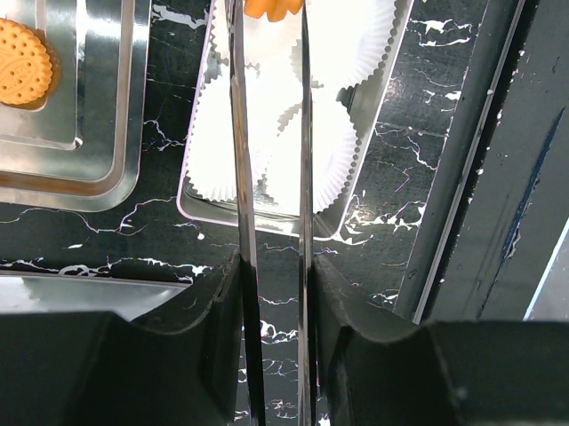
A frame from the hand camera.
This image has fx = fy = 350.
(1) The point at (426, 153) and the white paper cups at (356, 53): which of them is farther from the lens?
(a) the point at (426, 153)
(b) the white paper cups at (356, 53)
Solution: (a)
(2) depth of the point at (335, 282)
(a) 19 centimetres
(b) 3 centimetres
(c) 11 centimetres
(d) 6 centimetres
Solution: (c)
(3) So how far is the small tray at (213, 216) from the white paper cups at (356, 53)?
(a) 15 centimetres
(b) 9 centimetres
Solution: (a)
